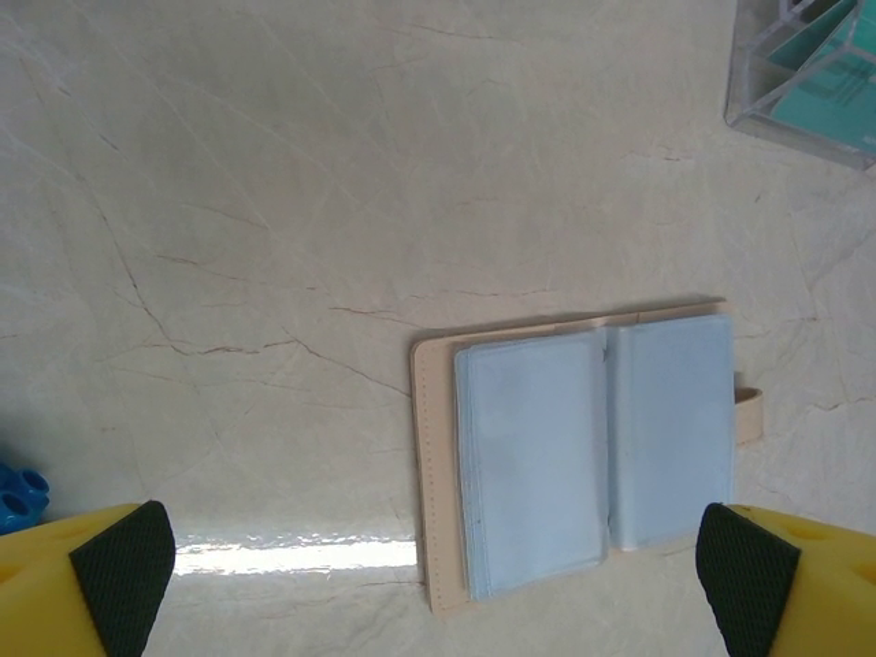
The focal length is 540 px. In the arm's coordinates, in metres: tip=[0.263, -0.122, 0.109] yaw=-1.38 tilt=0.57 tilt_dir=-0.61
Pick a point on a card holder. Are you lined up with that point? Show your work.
Card holder: pixel (530, 396)
Going straight down, the gripper lands at: (313, 419)
Error right in the picture ≈ 0.077 m
Error up in the picture ≈ 0.004 m
Picture right, in the arm's axes = (cos(yaw), sin(yaw)) = (cos(-1.38), sin(-1.38)) = (0.190, -0.982)
Picture up, in the arm's axes = (-sin(yaw), cos(yaw)) = (0.982, 0.190)
Move = error right × picture right + error up × picture up = 0.077 × (0.190, -0.982) + 0.004 × (0.982, 0.190) = (0.019, -0.075) m
Target = tip + move = (0.263, -0.122) + (0.019, -0.075) = (0.282, -0.197) m
Length of the move = √(0.019² + (-0.075)²) = 0.077 m
Lined up (within 0.02 m)? 0.077 ≥ 0.02, so no
